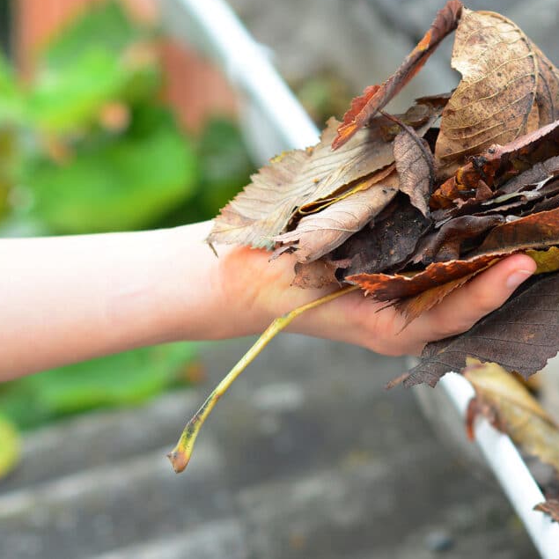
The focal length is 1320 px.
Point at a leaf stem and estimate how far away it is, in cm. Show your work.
Pixel: (232, 374)
Edges: (167, 455), (348, 286)
Span in pixels = √((348 - 167)² + (455 - 286)²) = 248 px
Real span ≈ 8.9 cm
Depth = focal length × real span / span in pixels = 1320 × 8.9 / 248 = 47.4 cm
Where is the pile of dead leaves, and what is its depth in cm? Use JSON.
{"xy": [489, 198], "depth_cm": 47.7}
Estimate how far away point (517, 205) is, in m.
0.47
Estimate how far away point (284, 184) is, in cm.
53.1
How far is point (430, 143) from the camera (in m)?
0.52
